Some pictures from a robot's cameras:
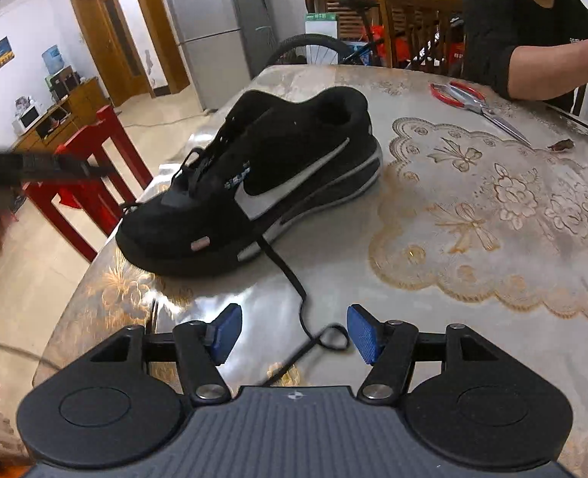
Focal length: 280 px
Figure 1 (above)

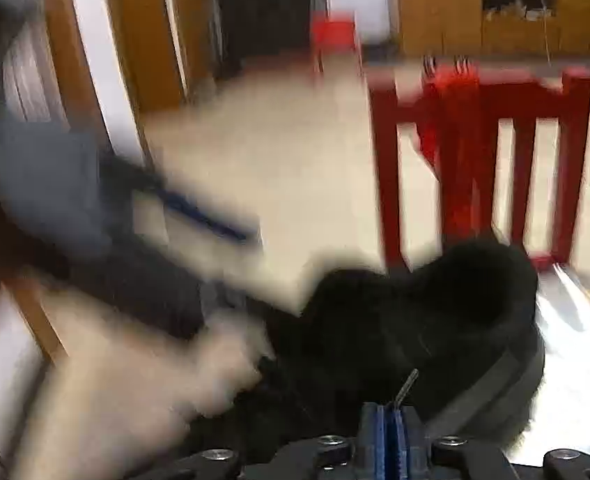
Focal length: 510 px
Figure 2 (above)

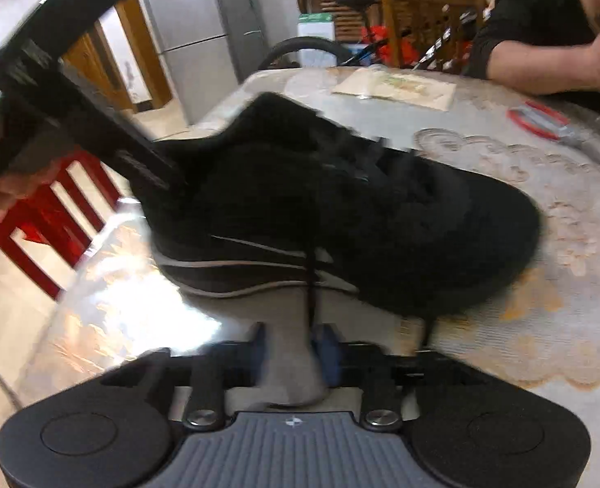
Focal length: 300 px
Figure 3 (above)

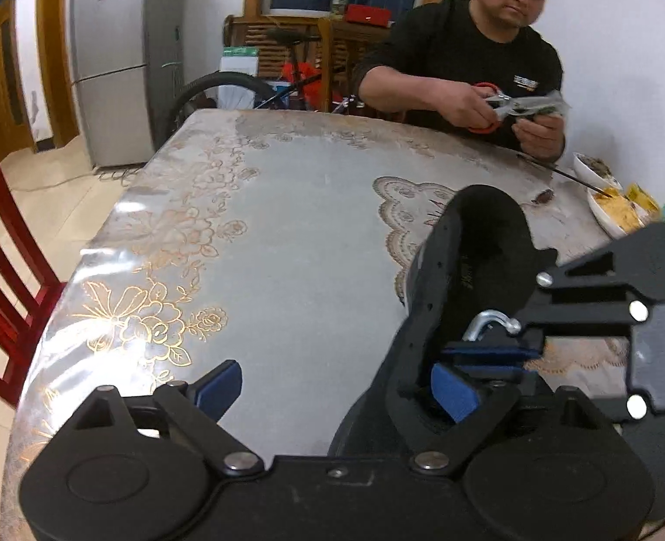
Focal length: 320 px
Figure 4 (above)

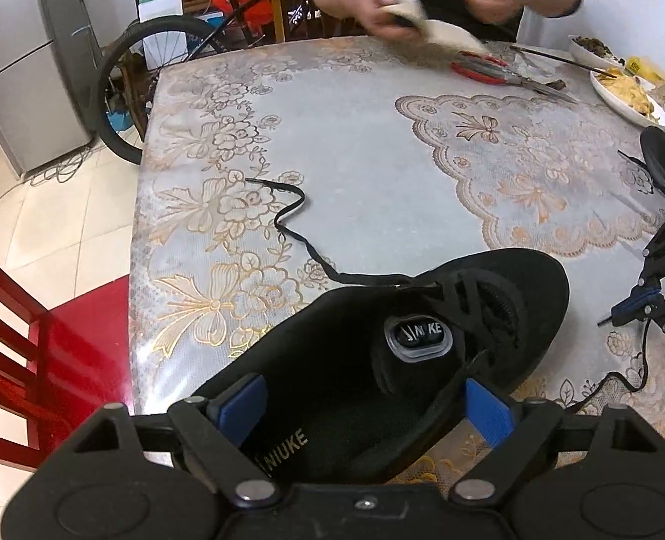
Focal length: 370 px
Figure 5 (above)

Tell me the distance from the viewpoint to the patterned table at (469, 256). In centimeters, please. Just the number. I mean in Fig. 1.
22.9
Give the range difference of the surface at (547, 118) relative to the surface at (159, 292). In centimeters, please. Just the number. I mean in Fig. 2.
57.7
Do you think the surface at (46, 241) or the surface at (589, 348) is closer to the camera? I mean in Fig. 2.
surface at (46, 241)
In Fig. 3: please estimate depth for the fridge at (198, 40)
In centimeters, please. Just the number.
146.7
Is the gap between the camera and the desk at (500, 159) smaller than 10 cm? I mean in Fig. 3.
no
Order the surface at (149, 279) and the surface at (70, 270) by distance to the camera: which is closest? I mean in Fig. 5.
surface at (149, 279)
